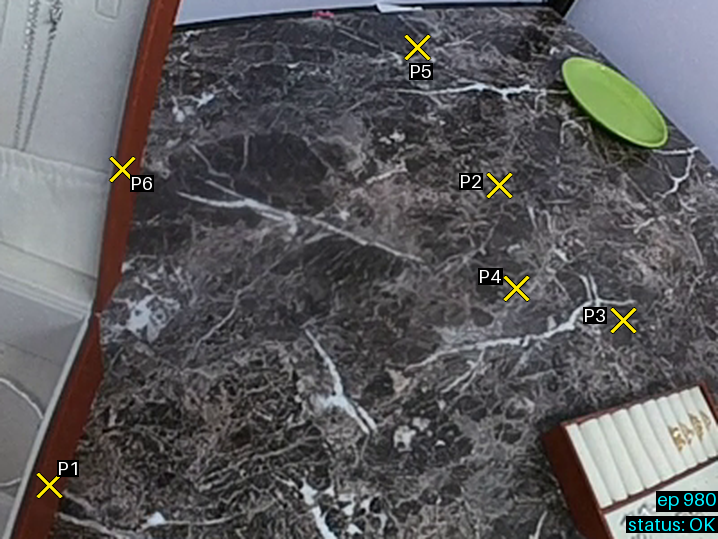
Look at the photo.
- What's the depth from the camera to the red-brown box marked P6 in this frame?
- Close to 22.2 cm.
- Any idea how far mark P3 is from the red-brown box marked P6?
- Roughly 39.1 cm in a straight line.
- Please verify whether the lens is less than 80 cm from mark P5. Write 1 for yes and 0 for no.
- 1
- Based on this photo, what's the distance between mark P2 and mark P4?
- approx 10.6 cm
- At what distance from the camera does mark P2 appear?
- 50.3 cm from the camera.
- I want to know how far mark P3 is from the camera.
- The camera is 45.9 cm from mark P3.
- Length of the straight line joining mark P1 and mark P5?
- That's roughly 51.6 cm.
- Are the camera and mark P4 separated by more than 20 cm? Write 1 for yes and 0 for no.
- 1
